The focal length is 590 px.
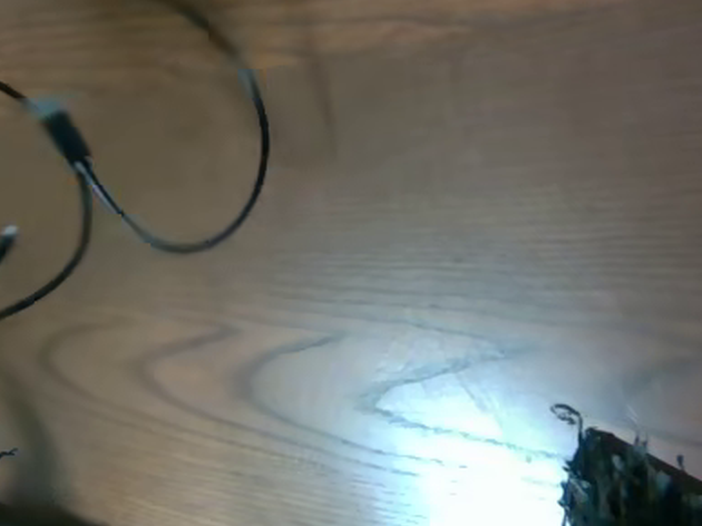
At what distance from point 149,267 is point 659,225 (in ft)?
1.093

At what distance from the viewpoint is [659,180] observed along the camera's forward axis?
326mm

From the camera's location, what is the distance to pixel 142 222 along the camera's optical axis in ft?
1.440

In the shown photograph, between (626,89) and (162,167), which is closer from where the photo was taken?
(626,89)

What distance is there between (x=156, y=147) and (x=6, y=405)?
1.007 feet

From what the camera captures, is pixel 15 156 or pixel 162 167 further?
pixel 15 156

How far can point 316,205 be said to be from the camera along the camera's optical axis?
0.389 meters

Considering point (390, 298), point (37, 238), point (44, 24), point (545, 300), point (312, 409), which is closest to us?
point (545, 300)

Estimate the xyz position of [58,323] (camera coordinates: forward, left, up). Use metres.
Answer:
(0.482, 0.255, -0.053)

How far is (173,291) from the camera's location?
437 mm

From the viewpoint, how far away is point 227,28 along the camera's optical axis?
0.394m

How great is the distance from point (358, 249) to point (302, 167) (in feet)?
0.215

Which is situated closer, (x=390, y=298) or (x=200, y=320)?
(x=390, y=298)

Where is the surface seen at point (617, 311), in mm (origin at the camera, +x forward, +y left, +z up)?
(339, -141, -26)

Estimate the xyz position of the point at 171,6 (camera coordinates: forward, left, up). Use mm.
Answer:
(407, 128, 183)

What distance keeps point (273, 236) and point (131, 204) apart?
125 mm

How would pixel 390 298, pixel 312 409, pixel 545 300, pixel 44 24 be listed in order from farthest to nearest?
1. pixel 44 24
2. pixel 312 409
3. pixel 390 298
4. pixel 545 300

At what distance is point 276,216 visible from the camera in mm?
400

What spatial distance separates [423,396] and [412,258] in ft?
0.288

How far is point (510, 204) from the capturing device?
350 millimetres

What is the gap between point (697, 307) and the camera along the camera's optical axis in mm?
327

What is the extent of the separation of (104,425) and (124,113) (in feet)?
0.862

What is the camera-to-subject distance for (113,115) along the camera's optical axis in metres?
0.436
